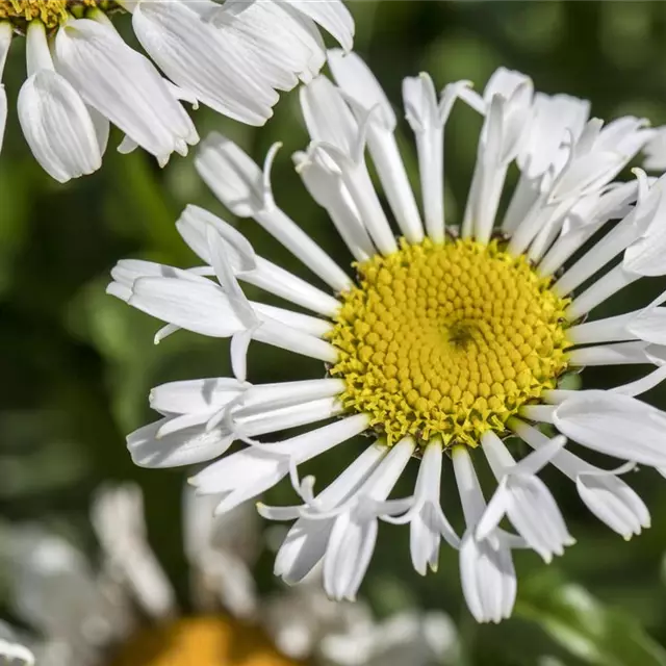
Find the real distance, not the image one, between the flower disc floret near 449,340 and the narrow white ray petal near 379,137. Answer in a sentence.
Answer: A straight line from the flower disc floret near 449,340 to the narrow white ray petal near 379,137 would be 1.0 inches long.
Find the real distance, not the image one, between the surface at 35,567 and the white daisy flower near 446,328. Answer in a sentence.
Answer: A straight line from the surface at 35,567 to the white daisy flower near 446,328 would be 2.6 inches long.
Find the real distance, not the image one, between the white petal near 123,87 and the surface at 602,400. Answer in a sentence.
Answer: A straight line from the white petal near 123,87 to the surface at 602,400 would be 2.4 inches long.
Find the real distance, not the image one, between the surface at 383,565 and the surface at 210,67. Answer in a sentence.
Answer: A straight line from the surface at 383,565 to the surface at 210,67 would be 2.9 inches long.
what depth is the surface at 210,67 at
Use a full sentence.
Answer: The camera's distance to the surface at 210,67 comes out to 8.2 inches.
Give the depth of the flower disc floret near 449,340 relative to the camera. Answer in a sentence.
Answer: Seen from the camera, the flower disc floret near 449,340 lies at a depth of 8.5 inches.
Looking at this photo, what's the depth of the narrow white ray petal near 379,137? Answer in a sentence.
Answer: From where the picture was taken, the narrow white ray petal near 379,137 is about 8.6 inches away.
